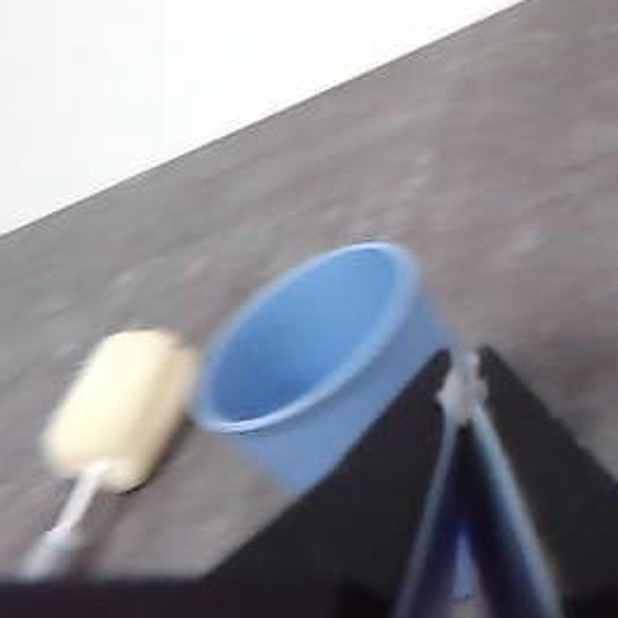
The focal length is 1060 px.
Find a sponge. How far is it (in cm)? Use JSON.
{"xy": [123, 405], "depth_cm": 52.5}
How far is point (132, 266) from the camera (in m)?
0.777
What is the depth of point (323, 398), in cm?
30.7
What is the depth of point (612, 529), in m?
0.087
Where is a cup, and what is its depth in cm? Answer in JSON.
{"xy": [316, 360], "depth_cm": 38.4}
